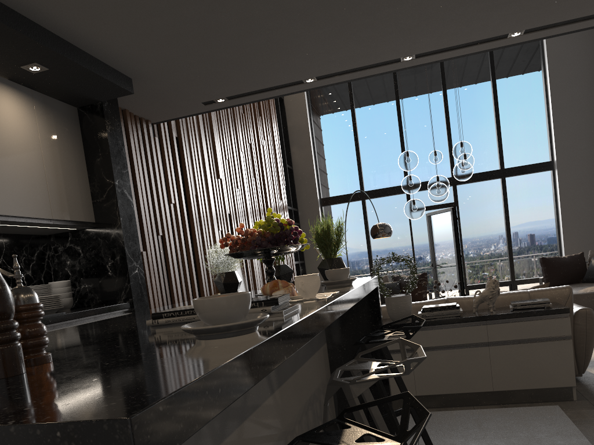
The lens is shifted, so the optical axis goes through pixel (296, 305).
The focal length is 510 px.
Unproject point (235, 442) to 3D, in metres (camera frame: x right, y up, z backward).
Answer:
(-0.16, -0.37, -1.35)

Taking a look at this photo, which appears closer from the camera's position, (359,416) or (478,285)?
(359,416)

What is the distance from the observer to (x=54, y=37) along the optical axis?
8.87 feet

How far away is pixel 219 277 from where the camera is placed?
2553 millimetres

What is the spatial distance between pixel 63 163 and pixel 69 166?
6cm

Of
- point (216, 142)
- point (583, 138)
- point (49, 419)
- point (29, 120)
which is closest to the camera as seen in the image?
point (49, 419)

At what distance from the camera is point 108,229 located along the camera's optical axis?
3.59 meters

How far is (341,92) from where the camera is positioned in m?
9.89

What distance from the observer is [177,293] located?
4513mm

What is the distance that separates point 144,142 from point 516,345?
11.1 feet

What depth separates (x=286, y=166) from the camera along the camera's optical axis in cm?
954

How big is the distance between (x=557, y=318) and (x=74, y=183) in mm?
3547

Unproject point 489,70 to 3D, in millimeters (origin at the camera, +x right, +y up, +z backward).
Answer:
(3503, 4256, -9220)

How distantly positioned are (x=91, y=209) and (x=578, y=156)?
27.6 ft

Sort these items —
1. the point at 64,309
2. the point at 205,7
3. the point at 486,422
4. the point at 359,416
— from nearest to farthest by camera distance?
the point at 359,416
the point at 205,7
the point at 486,422
the point at 64,309

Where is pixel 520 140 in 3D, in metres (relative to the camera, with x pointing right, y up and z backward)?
(4.05, 2.99, -9.22)

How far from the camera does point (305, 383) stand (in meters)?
2.13

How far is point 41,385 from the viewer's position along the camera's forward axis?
61cm

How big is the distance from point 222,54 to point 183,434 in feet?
10.7

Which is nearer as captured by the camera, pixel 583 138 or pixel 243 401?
pixel 243 401

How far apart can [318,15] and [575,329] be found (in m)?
3.06

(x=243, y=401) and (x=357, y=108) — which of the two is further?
(x=357, y=108)

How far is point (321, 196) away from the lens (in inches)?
398
